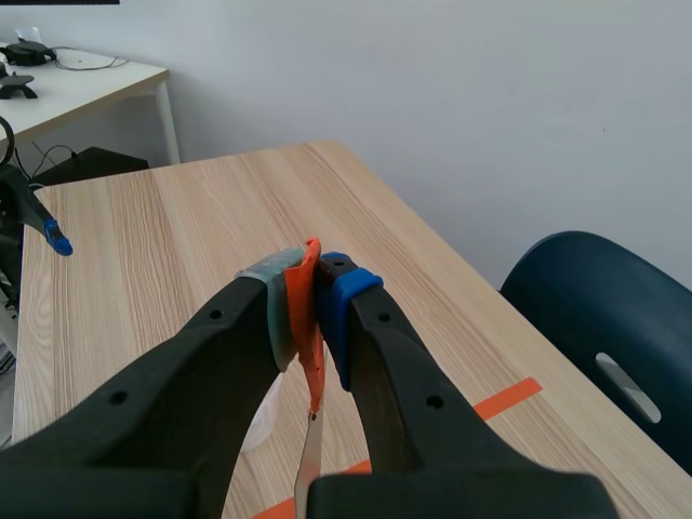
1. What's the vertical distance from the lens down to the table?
It's 43.2 cm up.
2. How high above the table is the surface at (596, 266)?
Its height is 5.0 cm.
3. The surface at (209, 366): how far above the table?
Its height is 36.3 cm.
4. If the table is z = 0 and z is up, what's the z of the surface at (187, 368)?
Its height is 36.8 cm.
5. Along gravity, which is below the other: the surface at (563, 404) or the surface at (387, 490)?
It's the surface at (563, 404).
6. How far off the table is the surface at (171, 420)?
Its height is 36.6 cm.
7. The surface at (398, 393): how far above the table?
It's 37.2 cm up.
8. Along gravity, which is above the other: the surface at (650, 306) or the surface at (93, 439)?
The surface at (93, 439) is higher.
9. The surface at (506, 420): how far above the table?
It's 0.0 cm up.
